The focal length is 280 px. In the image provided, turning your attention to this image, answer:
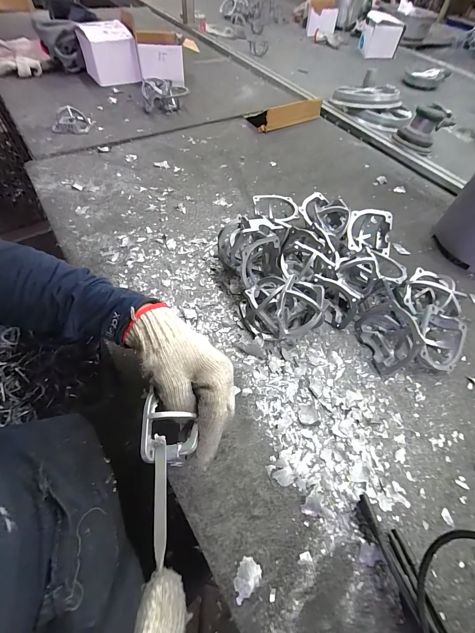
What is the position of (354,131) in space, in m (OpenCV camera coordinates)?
(0.350, -0.553, 0.827)

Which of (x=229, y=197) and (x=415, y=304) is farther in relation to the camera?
(x=229, y=197)

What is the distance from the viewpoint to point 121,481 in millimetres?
410

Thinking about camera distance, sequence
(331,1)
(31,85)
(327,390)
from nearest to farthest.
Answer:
(327,390) < (31,85) < (331,1)

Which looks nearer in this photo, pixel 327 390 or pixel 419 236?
pixel 327 390

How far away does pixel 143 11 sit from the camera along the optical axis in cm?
154.9

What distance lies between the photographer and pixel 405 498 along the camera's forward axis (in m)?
0.306

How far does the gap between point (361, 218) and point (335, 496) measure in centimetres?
45.5

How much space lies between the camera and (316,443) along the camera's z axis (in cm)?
33.1

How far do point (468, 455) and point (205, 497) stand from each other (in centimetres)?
31.8

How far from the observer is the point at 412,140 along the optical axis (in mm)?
765

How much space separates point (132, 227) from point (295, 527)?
1.716 feet

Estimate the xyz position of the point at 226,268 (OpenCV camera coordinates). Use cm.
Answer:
(-1.9, -8.3, 48.2)

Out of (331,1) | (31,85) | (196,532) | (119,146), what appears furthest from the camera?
(331,1)

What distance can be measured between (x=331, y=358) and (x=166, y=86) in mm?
870

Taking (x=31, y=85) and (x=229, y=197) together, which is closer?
(x=229, y=197)

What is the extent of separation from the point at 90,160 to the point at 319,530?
2.638ft

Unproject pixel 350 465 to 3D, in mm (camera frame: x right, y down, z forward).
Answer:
(131, 172, 320)

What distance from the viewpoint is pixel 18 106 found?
74.3 cm

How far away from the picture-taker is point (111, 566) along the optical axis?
0.349 metres

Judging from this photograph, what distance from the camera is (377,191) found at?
2.183 feet

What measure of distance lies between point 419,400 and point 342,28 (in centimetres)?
201.2

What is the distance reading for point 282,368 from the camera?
0.378 meters
